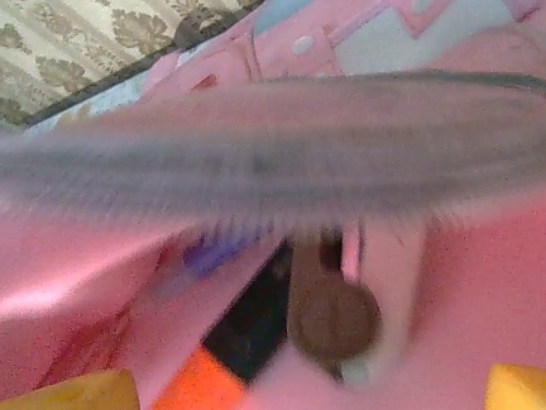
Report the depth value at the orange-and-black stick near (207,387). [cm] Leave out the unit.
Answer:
17.8
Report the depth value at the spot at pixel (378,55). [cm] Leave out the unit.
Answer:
21.8
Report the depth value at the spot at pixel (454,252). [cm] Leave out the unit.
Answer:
15.4
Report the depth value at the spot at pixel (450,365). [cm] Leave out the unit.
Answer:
13.9
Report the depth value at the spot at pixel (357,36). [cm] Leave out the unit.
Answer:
23.4
